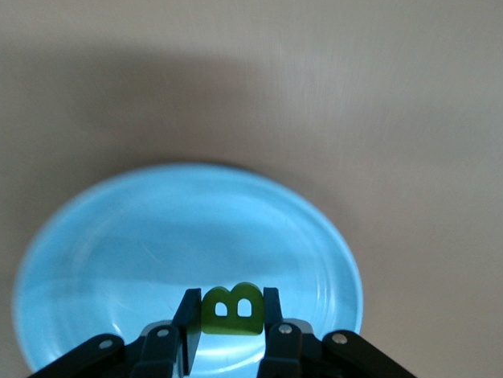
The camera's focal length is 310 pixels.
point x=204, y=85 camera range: 6 in
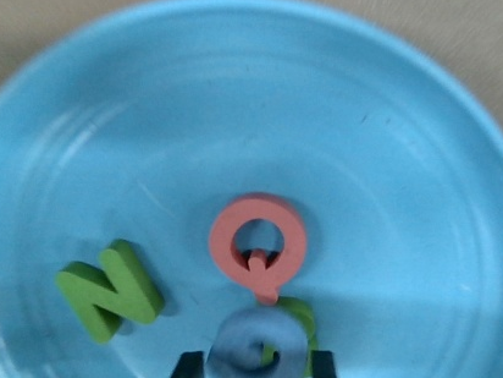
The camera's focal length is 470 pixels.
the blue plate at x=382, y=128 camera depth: 6 in
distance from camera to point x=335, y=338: 7 in
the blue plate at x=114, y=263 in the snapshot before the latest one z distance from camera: 7 in
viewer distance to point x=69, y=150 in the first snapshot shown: 6 in
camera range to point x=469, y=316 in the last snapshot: 6 in
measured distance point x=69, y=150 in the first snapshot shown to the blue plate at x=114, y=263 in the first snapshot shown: 3 in
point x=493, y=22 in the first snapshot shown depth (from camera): 6 in
